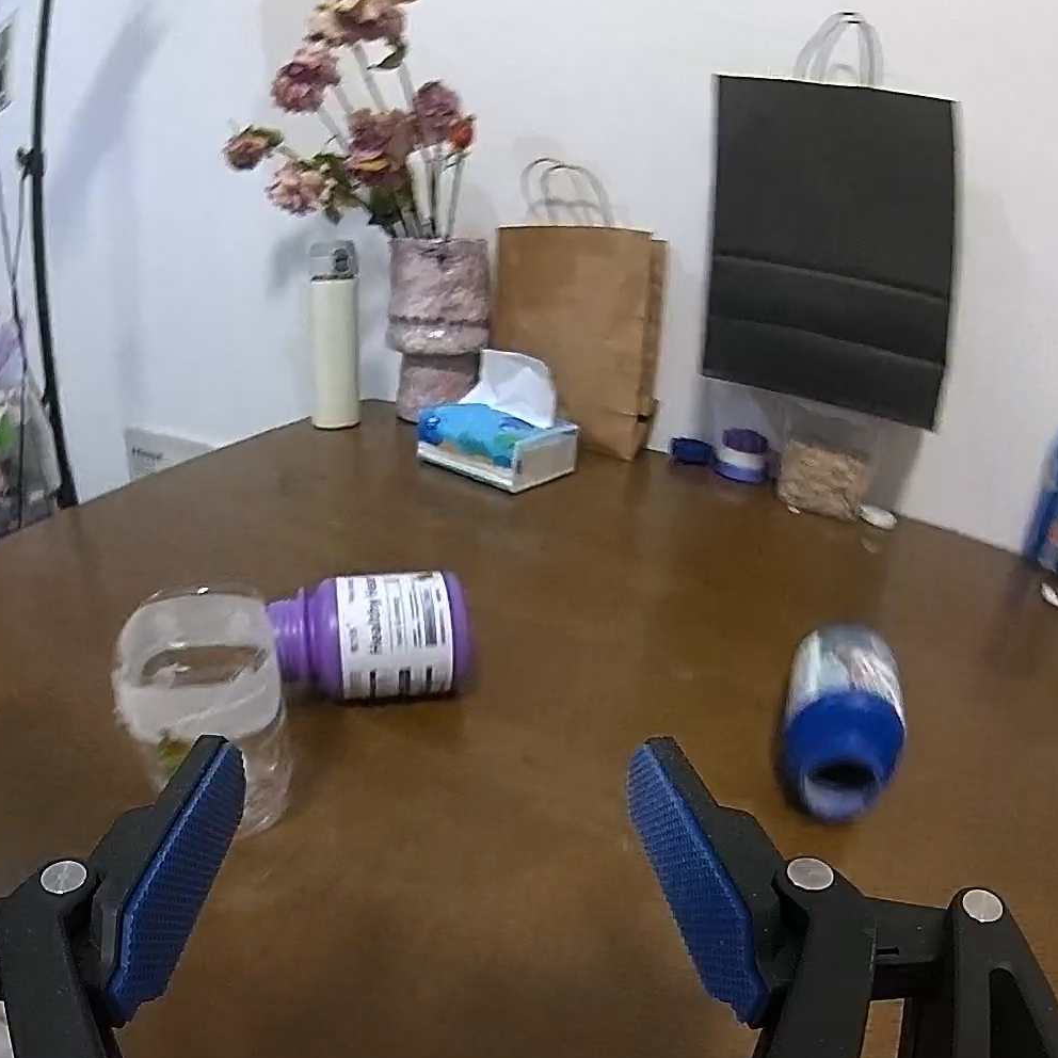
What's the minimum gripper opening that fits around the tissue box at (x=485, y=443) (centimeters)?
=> 7.0 cm
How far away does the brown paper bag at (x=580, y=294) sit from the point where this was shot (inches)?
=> 27.2 in
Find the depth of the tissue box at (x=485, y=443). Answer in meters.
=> 0.607 m
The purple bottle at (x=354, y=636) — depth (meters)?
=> 0.311 m
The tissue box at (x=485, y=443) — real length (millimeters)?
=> 163 mm
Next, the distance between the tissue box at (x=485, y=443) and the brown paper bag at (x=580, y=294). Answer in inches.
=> 9.5 in
